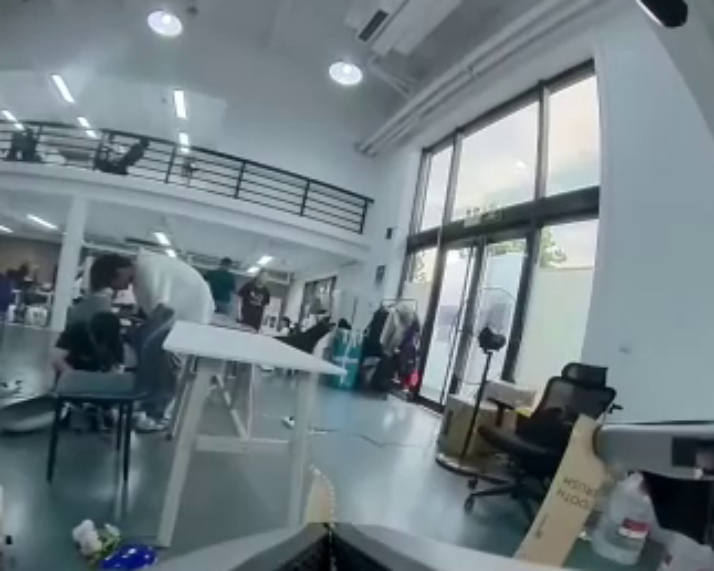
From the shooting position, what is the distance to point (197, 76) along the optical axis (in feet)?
16.87

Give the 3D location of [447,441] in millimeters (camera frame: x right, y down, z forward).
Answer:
(825, 1335, 2683)

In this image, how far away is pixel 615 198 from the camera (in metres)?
2.59

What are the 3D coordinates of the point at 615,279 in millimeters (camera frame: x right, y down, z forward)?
(2086, -131, 2426)

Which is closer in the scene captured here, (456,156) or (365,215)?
(456,156)

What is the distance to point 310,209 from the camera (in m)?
6.21

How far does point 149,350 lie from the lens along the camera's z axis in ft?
4.11

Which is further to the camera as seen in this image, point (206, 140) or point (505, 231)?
point (206, 140)

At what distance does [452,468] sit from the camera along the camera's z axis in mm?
2212

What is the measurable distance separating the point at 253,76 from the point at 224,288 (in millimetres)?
3749

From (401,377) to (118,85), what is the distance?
6755 mm

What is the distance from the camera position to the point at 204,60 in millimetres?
4995

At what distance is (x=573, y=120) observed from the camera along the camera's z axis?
3.48m

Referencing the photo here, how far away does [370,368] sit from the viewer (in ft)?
16.03

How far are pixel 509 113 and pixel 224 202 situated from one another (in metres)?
4.44

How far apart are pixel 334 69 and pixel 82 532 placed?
590.3cm

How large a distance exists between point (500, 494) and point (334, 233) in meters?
5.11

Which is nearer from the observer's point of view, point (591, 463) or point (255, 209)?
point (591, 463)

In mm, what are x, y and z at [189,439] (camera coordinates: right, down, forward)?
(-523, 464, 880)

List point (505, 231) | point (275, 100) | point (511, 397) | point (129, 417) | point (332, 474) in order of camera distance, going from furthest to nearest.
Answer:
1. point (275, 100)
2. point (505, 231)
3. point (511, 397)
4. point (332, 474)
5. point (129, 417)

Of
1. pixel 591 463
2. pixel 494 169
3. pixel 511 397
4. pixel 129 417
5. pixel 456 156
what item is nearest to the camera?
pixel 591 463

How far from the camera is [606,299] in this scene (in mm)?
2443

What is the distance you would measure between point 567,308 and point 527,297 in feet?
1.61
